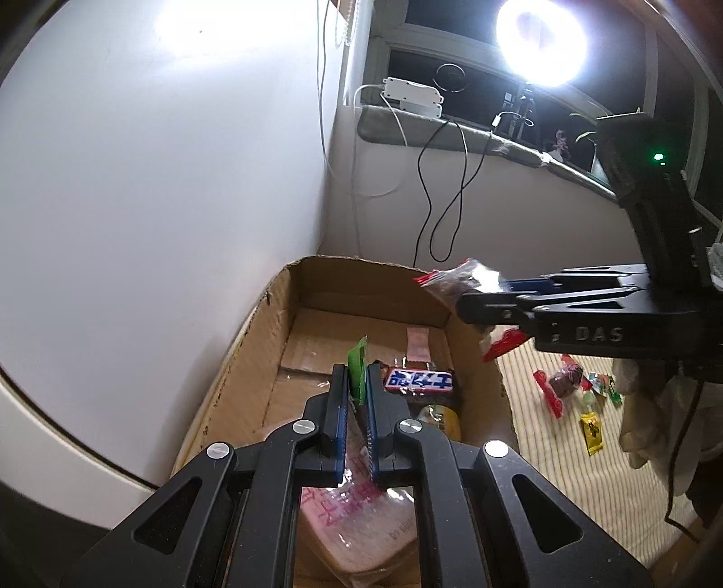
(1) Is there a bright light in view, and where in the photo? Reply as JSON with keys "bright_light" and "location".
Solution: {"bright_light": true, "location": "upper right"}
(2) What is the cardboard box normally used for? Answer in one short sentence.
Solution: It is used for storing or carrying things.
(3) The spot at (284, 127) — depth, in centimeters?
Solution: 27.5 centimetres
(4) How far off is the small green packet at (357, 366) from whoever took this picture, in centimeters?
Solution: 11.4 centimetres
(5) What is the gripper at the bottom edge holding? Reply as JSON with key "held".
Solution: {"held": "a green-topped packet"}
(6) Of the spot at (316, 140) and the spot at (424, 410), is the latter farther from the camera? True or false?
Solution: false
